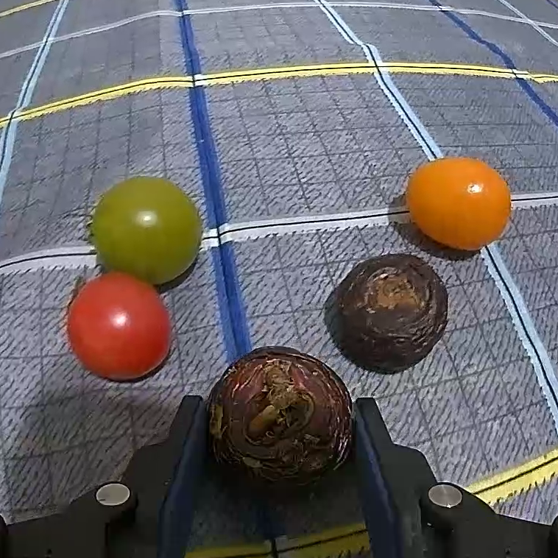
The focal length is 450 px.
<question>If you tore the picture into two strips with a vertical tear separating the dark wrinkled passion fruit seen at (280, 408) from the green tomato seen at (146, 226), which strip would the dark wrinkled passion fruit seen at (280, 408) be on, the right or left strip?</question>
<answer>Right.</answer>
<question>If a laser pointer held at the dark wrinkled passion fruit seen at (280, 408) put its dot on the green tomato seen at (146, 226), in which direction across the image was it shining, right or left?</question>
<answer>Left.</answer>
